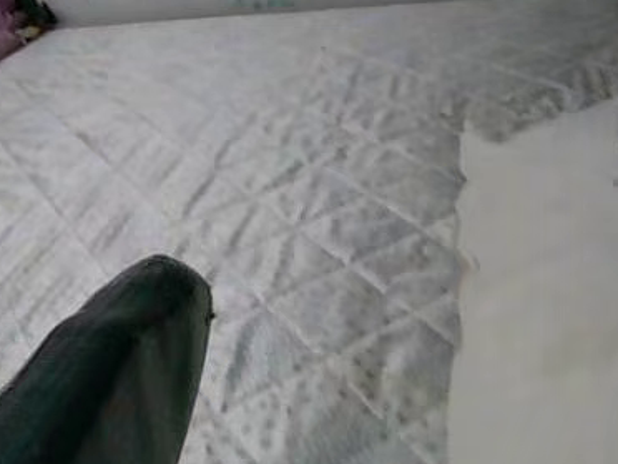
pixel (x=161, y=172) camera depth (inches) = 36.2
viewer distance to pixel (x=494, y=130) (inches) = 34.4
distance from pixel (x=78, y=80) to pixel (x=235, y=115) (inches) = 15.9
